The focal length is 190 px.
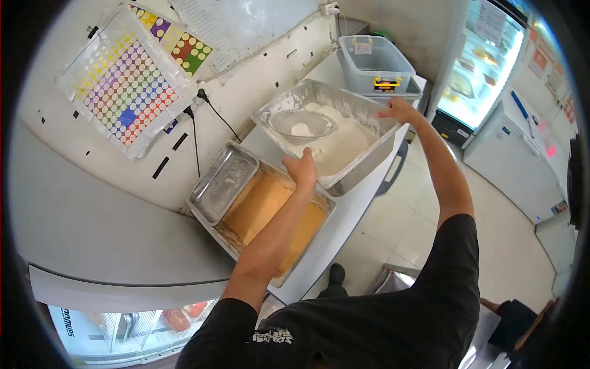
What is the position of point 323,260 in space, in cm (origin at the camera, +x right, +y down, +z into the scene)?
(9.7, 28.7, 64.9)

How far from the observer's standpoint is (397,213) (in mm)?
1417

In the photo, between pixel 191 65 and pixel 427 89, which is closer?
pixel 191 65

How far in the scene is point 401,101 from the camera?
1.404 feet

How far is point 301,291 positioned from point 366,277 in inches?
36.60

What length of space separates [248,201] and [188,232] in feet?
1.152

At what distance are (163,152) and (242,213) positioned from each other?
437 mm

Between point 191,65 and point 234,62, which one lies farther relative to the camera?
point 234,62

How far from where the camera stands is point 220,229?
0.651 metres

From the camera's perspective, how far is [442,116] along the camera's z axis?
4.308ft

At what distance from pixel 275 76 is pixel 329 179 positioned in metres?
0.805

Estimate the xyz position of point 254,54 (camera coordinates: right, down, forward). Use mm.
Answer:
(-205, -608, 727)

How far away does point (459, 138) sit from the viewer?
1310 millimetres

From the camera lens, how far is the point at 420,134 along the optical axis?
0.360 m

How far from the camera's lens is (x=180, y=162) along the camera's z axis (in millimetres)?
738

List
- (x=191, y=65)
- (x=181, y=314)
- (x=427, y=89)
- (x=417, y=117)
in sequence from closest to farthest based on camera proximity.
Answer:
(x=417, y=117) → (x=191, y=65) → (x=181, y=314) → (x=427, y=89)

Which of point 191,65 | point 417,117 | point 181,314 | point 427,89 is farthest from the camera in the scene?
point 427,89

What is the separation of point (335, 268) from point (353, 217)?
2.819 feet

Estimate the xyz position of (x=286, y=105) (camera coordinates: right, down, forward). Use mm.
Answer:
(-48, -345, 800)

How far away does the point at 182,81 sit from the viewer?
0.455 meters

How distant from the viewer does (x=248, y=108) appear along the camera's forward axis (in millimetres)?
914

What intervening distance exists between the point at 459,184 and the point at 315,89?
2.271ft
